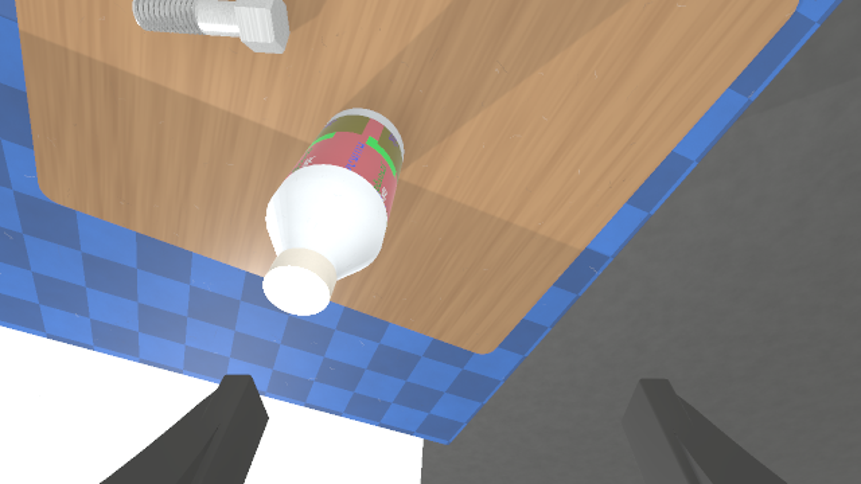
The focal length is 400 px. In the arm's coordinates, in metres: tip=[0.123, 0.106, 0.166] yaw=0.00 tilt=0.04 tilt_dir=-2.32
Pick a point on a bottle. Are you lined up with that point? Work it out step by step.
Bottle: pixel (332, 210)
Going straight down, the gripper lands at: (450, 109)
Error right in the image ≈ -0.056 m
Error up in the image ≈ -0.009 m
Image right, in the arm's axes = (cos(yaw), sin(yaw)) = (cos(0.00), sin(0.00)) = (1.000, 0.000)
Image up, in the arm's axes = (-sin(yaw), cos(yaw)) = (0.000, 1.000)
Move = error right · image right + error up · image up = -0.056 · (1.000, 0.000) + (-0.009) · (0.000, 1.000) = (-0.056, -0.009) m
New position = tip + move = (0.123, 0.106) + (-0.056, -0.009) = (0.067, 0.097) m
Length of the move = √((-0.056)² + (-0.009)²) = 0.057 m
Lined up (within 0.02 m)? 0.057 ≥ 0.02, so no
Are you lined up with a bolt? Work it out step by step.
Bolt: pixel (219, 19)
Going straight down, the gripper lands at: (450, 109)
Error right in the image ≈ -0.138 m
Error up in the image ≈ 0.063 m
Image right, in the arm's axes = (cos(yaw), sin(yaw)) = (cos(0.00), sin(0.00)) = (1.000, 0.000)
Image up, in the arm's axes = (-sin(yaw), cos(yaw)) = (0.000, 1.000)
Move = error right · image right + error up · image up = -0.138 · (1.000, 0.000) + 0.063 · (0.000, 1.000) = (-0.138, 0.063) m
New position = tip + move = (0.123, 0.106) + (-0.138, 0.063) = (-0.015, 0.169) m
Length of the move = √((-0.138)² + 0.063²) = 0.152 m
Lined up (within 0.02 m)? 0.152 ≥ 0.02, so no
